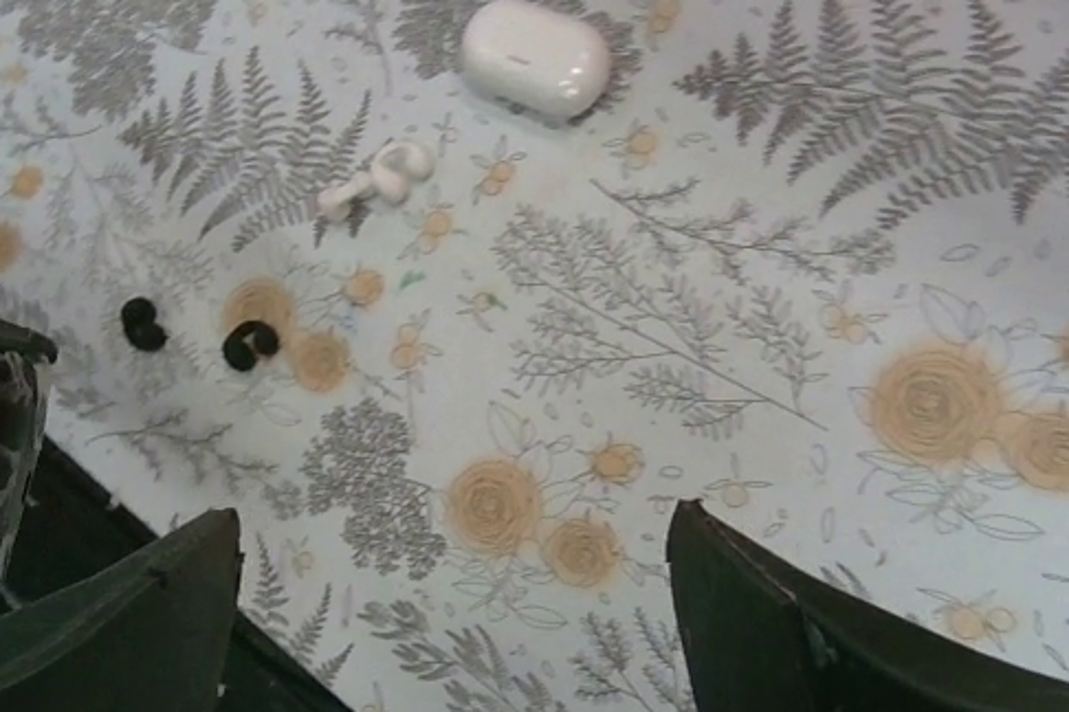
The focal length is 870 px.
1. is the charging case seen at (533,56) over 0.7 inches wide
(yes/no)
yes
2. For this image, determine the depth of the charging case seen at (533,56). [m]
0.355 meters
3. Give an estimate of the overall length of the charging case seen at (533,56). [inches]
2.6 inches
